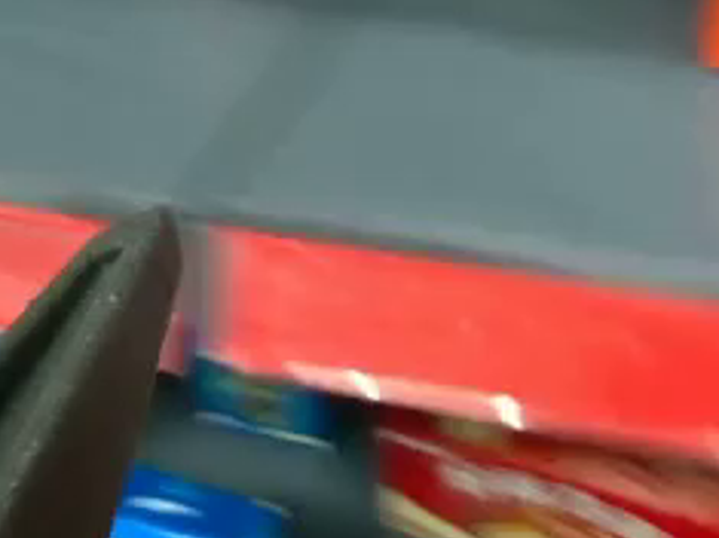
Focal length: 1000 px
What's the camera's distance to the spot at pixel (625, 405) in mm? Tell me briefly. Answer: About 315 millimeters from the camera.
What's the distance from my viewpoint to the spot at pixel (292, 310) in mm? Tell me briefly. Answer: 320 millimeters from the camera.
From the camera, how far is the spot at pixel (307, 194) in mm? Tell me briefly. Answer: Looks like 318 millimeters.
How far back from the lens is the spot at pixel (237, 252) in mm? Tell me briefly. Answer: About 314 millimeters from the camera.
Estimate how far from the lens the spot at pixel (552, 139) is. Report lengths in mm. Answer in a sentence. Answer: That's 334 millimeters.
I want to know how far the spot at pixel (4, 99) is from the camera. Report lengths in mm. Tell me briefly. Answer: Depth: 370 millimeters.
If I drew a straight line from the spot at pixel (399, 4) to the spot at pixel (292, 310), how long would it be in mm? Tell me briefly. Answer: Close to 154 millimeters.
